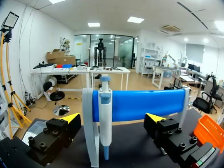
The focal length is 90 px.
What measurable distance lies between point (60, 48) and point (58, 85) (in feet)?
6.114

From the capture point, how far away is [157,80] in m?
3.665

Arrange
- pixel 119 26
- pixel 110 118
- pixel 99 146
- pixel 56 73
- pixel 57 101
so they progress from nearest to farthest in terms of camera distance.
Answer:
pixel 110 118 → pixel 99 146 → pixel 56 73 → pixel 57 101 → pixel 119 26

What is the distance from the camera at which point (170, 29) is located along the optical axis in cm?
274.6

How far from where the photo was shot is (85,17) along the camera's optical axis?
269.8cm

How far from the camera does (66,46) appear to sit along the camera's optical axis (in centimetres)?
386.6

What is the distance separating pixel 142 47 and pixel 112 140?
473.5 centimetres

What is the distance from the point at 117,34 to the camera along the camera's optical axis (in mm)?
5038

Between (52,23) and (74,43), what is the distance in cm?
285.0

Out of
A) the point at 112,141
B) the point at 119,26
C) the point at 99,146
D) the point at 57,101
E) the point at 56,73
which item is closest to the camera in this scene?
the point at 99,146

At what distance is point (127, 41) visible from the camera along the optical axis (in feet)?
17.342

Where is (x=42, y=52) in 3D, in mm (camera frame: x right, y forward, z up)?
(-2273, 2064, 1023)

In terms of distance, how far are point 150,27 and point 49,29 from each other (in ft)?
14.659

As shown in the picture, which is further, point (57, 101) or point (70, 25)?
point (70, 25)

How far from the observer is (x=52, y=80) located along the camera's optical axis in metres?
2.198

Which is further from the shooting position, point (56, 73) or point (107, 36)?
point (107, 36)

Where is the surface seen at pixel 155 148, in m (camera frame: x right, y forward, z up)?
(0.187, 0.266, -0.279)

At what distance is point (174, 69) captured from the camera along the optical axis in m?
2.567

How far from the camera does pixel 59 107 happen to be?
1.511 m

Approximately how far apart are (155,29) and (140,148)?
4970 millimetres

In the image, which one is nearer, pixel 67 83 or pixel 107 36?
pixel 67 83

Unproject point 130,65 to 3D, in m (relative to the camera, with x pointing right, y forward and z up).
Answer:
(1.283, 5.881, 1.236)

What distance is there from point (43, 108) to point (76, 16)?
3409 mm
